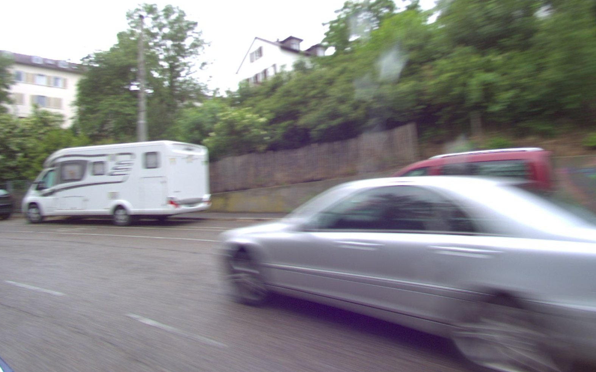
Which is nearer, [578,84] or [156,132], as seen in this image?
[578,84]

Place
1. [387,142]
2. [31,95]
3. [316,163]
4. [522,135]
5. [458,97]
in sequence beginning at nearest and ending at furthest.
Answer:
[522,135] → [458,97] → [316,163] → [387,142] → [31,95]

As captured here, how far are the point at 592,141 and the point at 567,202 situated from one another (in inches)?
413

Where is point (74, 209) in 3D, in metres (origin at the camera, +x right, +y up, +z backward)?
(-7.95, -0.81, -13.37)

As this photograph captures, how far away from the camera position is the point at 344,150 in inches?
636

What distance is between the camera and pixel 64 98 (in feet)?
168

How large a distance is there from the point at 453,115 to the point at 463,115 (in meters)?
0.42

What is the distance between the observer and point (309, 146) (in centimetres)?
1942

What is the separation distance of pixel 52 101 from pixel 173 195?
161 ft

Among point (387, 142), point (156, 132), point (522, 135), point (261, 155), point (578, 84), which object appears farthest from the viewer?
point (156, 132)

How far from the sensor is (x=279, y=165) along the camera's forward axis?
1623 centimetres

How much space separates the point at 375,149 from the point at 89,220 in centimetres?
1092

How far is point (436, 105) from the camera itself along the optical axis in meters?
13.8

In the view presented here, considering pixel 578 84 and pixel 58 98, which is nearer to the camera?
pixel 578 84

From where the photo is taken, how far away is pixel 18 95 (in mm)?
47966

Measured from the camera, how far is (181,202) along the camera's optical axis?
12.7 metres

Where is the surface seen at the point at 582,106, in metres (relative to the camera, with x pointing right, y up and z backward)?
(8.34, 2.26, -11.03)

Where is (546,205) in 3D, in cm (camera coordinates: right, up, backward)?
(166, -12, -253)

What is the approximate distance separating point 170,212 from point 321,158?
8.13 meters

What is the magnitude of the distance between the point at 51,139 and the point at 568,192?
22609 millimetres

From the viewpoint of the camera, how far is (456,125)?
13.9m

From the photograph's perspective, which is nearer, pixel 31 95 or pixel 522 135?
pixel 522 135

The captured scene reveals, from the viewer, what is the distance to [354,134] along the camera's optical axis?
50.6ft
